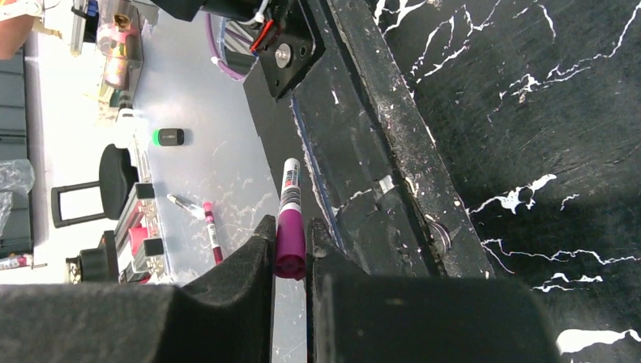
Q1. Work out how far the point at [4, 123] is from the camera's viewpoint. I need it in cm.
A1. 174.0 centimetres

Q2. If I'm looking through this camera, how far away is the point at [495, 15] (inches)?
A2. 6.7 inches

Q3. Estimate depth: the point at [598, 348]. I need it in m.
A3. 0.144 metres

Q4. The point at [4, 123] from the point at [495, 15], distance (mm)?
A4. 2323 millimetres

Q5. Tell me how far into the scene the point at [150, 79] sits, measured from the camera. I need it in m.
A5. 0.628 metres

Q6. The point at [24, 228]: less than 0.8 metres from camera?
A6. No

